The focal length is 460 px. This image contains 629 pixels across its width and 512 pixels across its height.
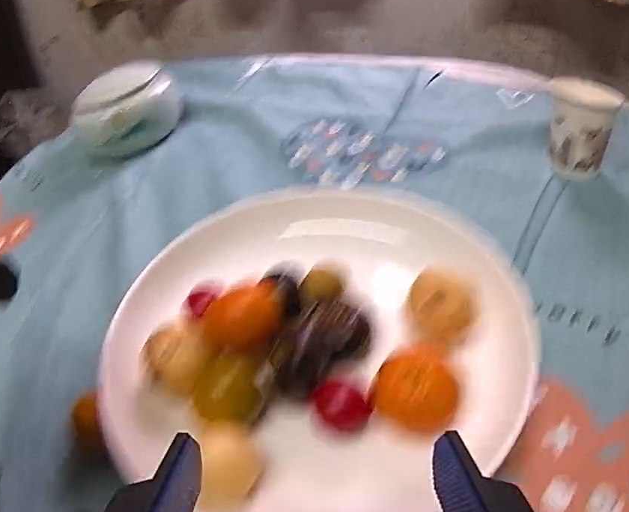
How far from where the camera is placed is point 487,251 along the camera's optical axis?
0.280 metres

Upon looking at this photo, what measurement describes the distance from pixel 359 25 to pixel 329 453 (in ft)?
3.418

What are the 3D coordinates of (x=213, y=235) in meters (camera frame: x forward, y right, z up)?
(0.333, -0.074, 0.016)

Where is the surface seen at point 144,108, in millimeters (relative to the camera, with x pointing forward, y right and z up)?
(478, -189, 171)

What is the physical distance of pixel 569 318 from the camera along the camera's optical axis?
0.272 metres

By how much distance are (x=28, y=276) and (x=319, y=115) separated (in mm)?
347

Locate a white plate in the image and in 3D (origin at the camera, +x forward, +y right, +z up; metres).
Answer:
[326, 225], at (0.340, 0.009, 0.023)

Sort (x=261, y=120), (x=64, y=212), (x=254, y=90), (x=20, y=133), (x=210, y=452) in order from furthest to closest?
(x=20, y=133) > (x=254, y=90) > (x=261, y=120) > (x=64, y=212) > (x=210, y=452)

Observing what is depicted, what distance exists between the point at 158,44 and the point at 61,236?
1020 millimetres

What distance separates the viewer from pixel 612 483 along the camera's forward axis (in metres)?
0.188

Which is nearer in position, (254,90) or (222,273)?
(222,273)

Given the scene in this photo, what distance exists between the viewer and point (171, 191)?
0.434 meters

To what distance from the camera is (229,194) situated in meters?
0.416

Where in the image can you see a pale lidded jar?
(128, 110)

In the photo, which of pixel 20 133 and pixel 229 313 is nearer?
pixel 229 313

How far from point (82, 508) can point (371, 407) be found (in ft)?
0.592

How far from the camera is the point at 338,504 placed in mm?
202

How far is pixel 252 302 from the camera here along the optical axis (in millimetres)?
251

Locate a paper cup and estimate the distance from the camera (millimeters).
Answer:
[581, 127], 349 millimeters

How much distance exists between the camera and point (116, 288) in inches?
13.48
